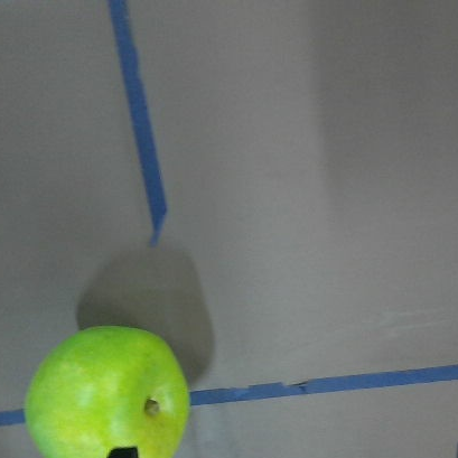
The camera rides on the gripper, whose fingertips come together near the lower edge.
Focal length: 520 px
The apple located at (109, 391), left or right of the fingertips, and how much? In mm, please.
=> 84 millimetres to the left
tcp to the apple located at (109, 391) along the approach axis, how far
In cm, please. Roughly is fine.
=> 9 centimetres
